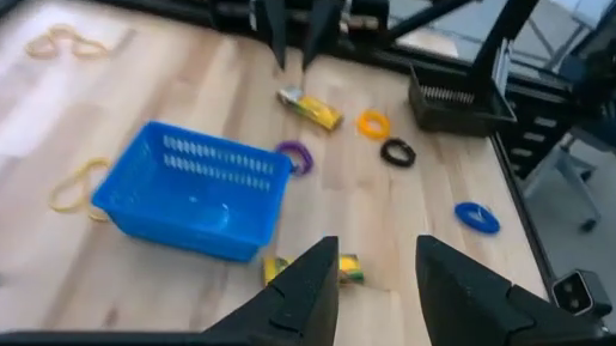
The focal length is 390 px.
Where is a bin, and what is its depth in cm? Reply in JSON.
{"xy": [193, 190], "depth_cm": 41.7}
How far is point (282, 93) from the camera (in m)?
0.544
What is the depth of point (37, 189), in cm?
37.2
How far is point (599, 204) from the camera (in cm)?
203.5
